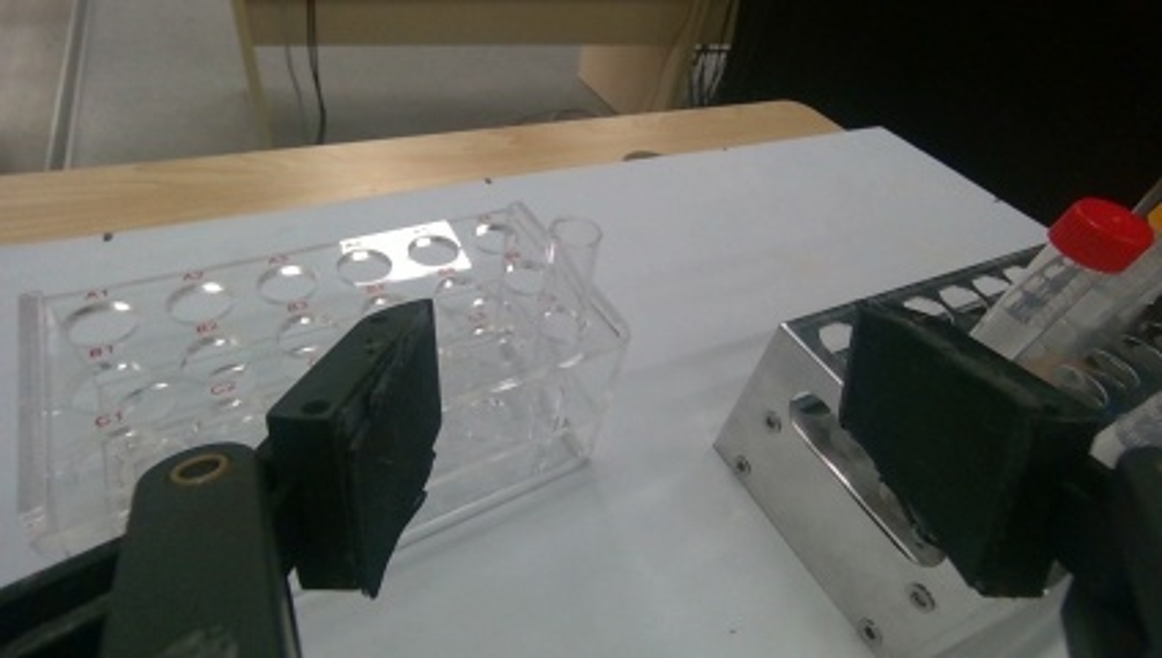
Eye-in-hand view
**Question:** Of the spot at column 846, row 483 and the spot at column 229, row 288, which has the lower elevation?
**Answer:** the spot at column 846, row 483

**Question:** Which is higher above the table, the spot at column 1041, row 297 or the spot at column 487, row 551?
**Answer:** the spot at column 1041, row 297

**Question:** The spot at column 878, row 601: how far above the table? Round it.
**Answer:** 2 cm

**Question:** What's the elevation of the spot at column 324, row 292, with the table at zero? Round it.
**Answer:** 7 cm

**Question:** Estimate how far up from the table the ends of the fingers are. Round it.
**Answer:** 12 cm

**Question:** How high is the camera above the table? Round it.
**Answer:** 20 cm

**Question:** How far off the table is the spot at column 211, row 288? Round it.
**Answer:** 7 cm

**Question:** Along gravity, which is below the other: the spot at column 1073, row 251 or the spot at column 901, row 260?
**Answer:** the spot at column 901, row 260

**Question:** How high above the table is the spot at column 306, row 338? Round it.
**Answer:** 7 cm

